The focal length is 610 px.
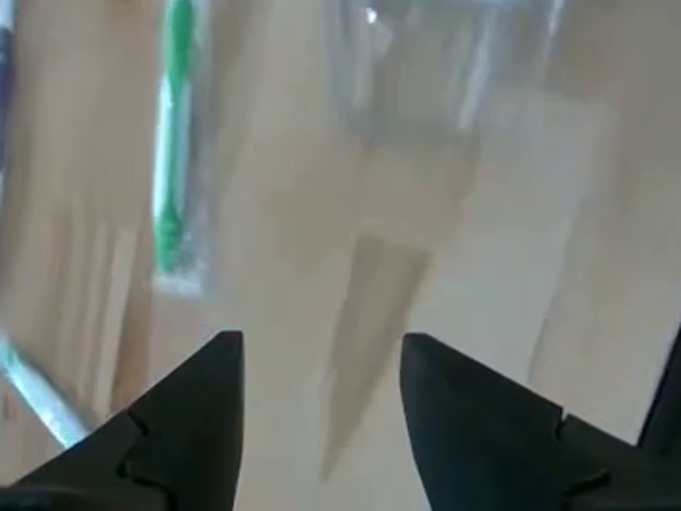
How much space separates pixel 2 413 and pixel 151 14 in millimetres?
200

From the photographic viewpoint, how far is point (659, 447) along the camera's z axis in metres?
0.272

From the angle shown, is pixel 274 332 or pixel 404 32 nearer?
pixel 404 32

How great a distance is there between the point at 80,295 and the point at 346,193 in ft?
0.423

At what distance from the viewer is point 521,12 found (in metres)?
0.246

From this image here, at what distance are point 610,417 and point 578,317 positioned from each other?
46 mm

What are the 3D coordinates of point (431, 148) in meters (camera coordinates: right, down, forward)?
(0.036, -0.044, 0.255)

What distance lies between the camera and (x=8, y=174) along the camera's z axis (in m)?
0.259

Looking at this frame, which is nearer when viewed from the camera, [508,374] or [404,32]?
[404,32]

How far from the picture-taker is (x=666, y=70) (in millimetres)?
248

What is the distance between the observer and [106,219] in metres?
0.261

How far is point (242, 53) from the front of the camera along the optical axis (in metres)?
0.249

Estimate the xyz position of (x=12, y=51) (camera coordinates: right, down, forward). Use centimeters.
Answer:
(-14.3, -8.9, 25.0)

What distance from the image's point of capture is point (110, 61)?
251mm

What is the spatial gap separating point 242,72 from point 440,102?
0.267ft

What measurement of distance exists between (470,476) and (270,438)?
0.209 meters

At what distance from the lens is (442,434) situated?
88 mm

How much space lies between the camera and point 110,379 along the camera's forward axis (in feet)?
0.897

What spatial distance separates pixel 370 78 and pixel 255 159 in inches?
2.25

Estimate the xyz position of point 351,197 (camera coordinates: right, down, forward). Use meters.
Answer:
(0.004, -0.024, 0.258)
